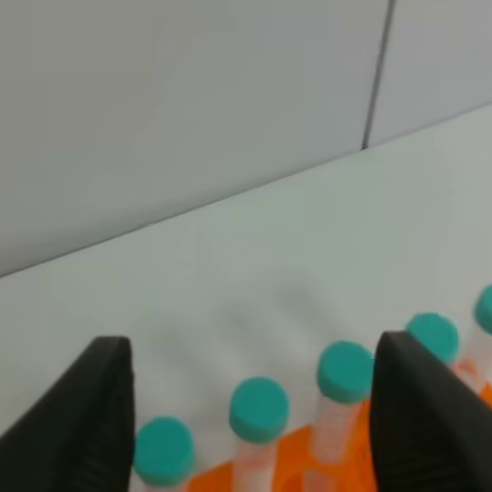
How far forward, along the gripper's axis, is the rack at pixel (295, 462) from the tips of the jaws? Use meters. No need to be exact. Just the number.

0.13

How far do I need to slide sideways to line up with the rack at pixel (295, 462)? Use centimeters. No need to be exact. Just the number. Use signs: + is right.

+2

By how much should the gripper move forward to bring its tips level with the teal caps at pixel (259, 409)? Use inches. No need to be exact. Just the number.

4

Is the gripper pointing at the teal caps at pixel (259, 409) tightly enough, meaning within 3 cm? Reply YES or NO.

NO.

